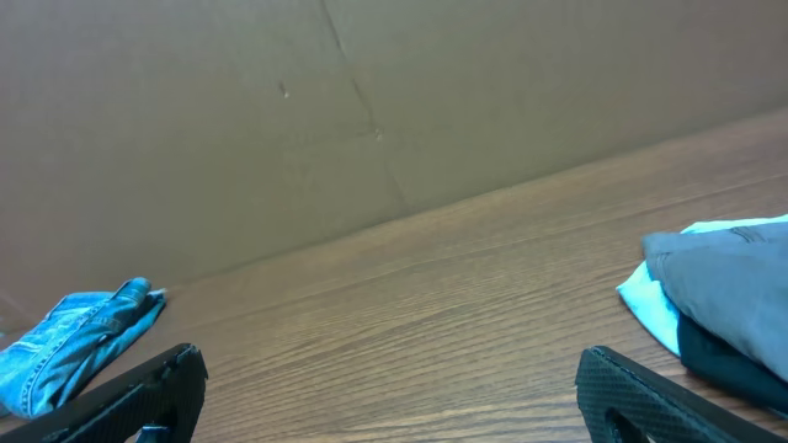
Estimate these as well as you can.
Estimate the straight-line distance from the gripper tips to the light blue garment at (655,311). [cm] Answer: 29.0
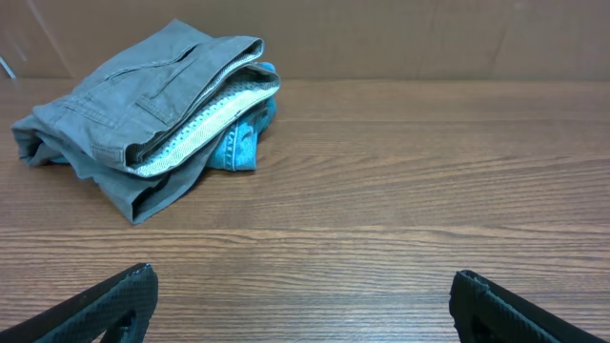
Estimate the straight-line distance from the gripper tips to the blue fabric at (233,155). [cm] Answer: 28.0
